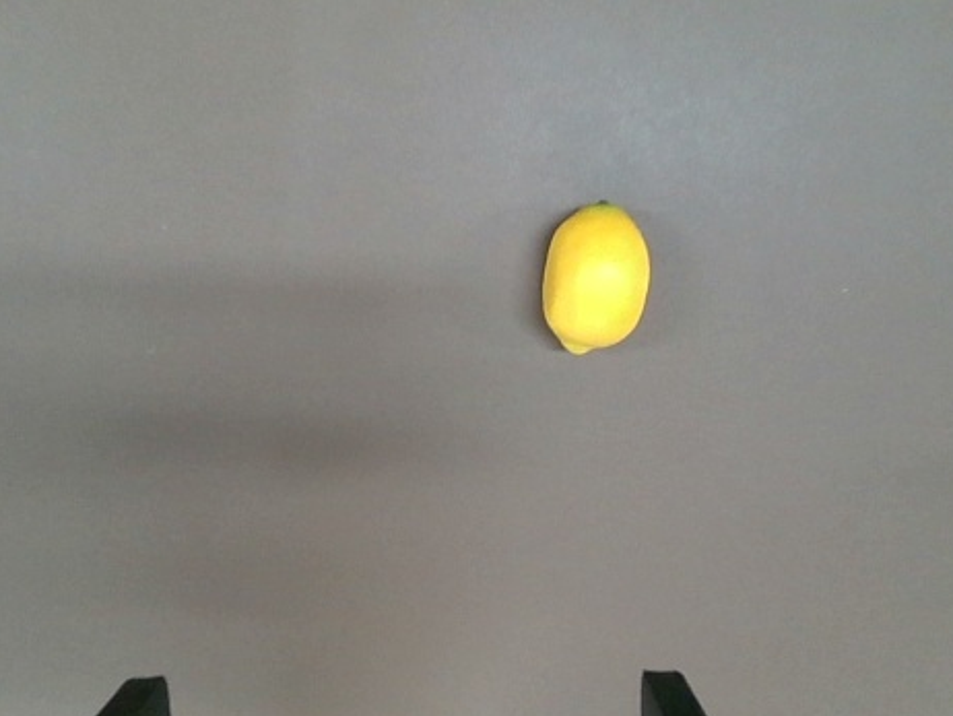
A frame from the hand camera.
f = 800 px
1. Looking at the picture, what's the actual width of the lemon at pixel 599,261? No need to be exact.
61 millimetres
2. The lemon at pixel 599,261 — depth? No need to be exact.
458 millimetres
